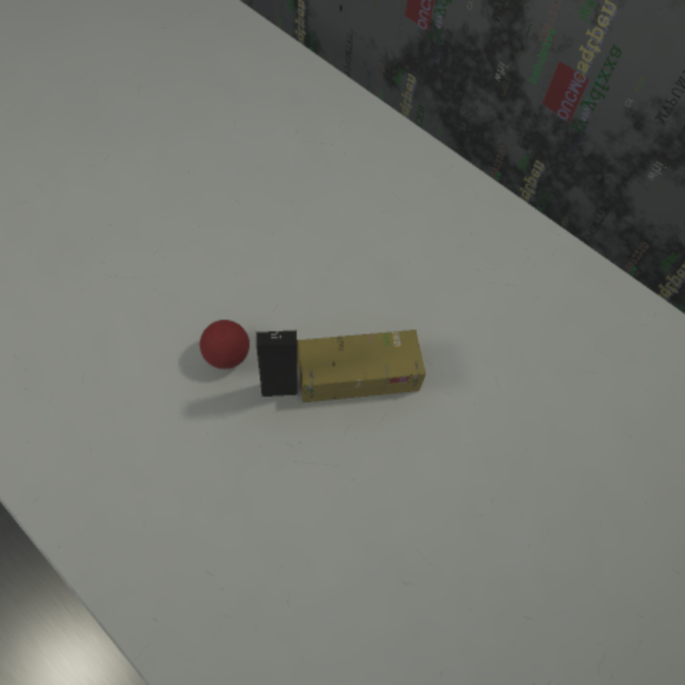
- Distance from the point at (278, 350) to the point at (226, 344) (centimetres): 7
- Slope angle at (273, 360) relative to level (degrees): 90
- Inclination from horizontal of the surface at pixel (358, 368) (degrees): 0
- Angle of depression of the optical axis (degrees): 61
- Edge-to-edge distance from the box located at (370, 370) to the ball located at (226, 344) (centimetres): 4
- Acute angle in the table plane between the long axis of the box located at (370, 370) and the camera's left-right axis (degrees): 8
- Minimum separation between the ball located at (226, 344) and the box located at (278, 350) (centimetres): 2
